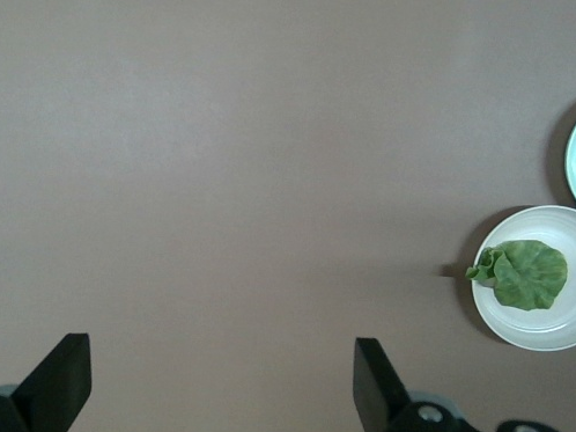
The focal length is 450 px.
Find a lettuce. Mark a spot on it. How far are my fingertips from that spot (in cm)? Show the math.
Where the fingertips would meet: at (223, 360), depth ≈ 16.4 cm
Lettuce: at (526, 271), depth ≈ 60.0 cm
Forward = object depth - fingertip depth = 60.0 - 16.4 = 43.6 cm
Right of the fingertips ≈ 38.2 cm
Down from the fingertips ≈ 4.7 cm
Distance = sqrt(forward^2 + right^2 + down^2) = sqrt(43.6^2 + 38.2^2 + 4.7^2) = 58.2 cm
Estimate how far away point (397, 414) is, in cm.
11.1
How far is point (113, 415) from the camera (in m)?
0.662
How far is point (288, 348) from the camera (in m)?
0.642
